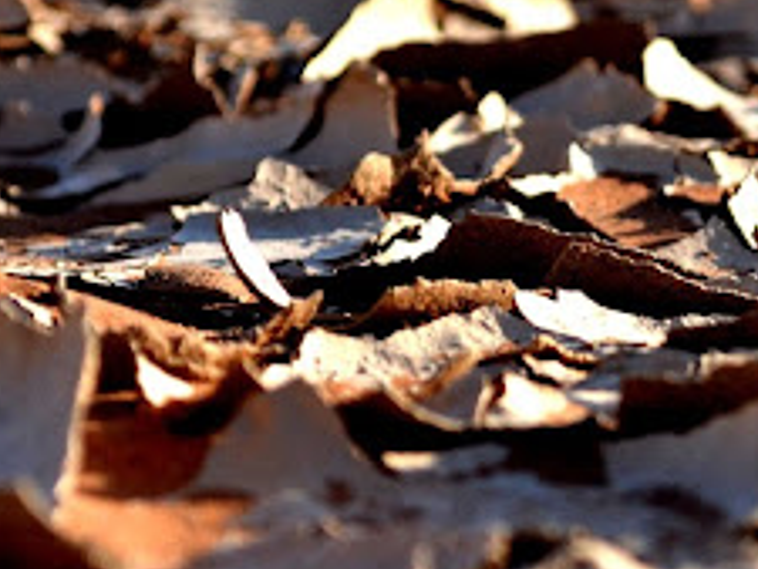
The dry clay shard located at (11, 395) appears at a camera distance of 74 centimetres.
